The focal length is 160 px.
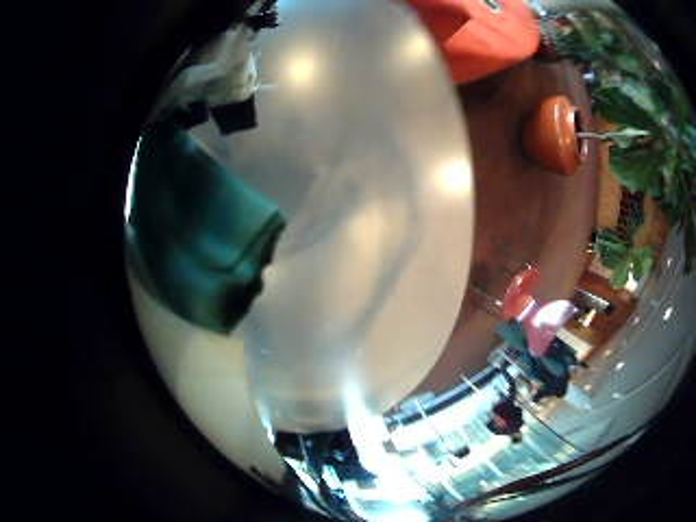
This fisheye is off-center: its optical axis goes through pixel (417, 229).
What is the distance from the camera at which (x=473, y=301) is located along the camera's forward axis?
4.809ft

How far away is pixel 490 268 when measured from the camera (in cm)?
142.1

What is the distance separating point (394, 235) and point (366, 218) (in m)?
0.023

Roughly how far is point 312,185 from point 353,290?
76 mm

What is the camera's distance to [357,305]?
0.114 meters

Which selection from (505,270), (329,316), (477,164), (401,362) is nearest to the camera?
(329,316)

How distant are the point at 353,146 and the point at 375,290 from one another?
10.0 cm

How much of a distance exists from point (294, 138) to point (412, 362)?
0.232 metres

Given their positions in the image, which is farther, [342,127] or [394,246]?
[394,246]

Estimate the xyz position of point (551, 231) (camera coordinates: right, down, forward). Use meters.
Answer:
(1.845, 0.026, 1.851)

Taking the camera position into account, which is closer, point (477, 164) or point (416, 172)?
point (416, 172)

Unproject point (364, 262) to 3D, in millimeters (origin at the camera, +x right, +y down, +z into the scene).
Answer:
(-37, 22, 108)

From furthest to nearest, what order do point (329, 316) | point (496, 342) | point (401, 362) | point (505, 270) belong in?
point (496, 342) → point (505, 270) → point (401, 362) → point (329, 316)

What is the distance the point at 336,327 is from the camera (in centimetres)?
11.0

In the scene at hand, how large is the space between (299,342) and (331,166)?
0.141 metres

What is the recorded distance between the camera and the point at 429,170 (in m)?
0.112

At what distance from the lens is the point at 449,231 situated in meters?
0.132

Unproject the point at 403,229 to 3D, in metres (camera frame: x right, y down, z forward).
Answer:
(-0.010, 0.000, 0.115)

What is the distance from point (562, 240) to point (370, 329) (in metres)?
3.151

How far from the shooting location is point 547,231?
1.787 meters

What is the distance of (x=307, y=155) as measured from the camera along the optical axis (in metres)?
0.078

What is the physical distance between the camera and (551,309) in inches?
39.70
